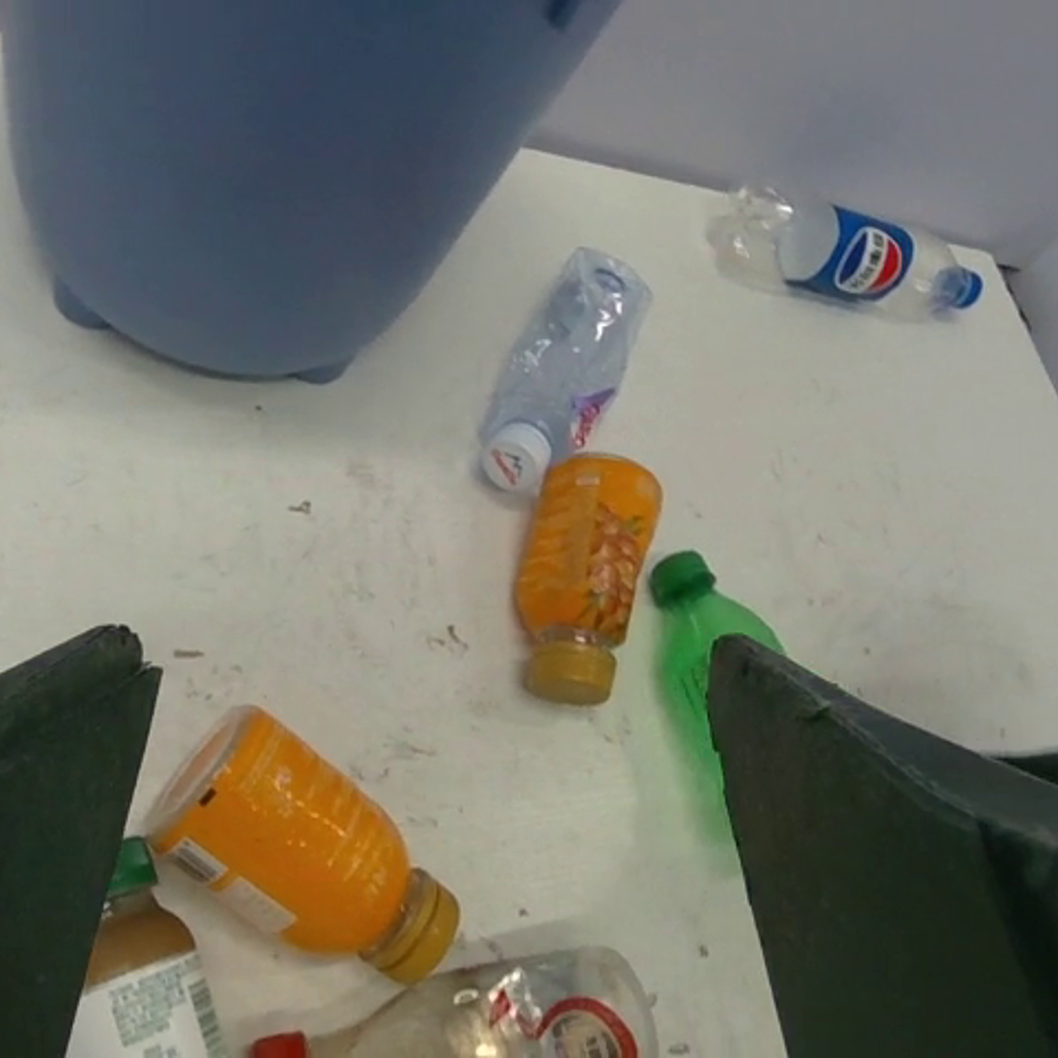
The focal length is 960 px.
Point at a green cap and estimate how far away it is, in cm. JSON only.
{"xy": [677, 578], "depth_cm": 50.0}
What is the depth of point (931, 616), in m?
0.603
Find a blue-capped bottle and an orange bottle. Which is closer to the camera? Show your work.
Blue-capped bottle: at (794, 241), depth ~ 65.7 cm
Orange bottle: at (600, 497), depth ~ 45.6 cm
Compare the depths: 45.6 < 65.7
Closer to the camera: orange bottle
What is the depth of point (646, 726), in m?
0.485
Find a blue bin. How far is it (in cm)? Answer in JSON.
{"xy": [270, 142], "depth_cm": 31.7}
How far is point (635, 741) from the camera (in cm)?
47.8
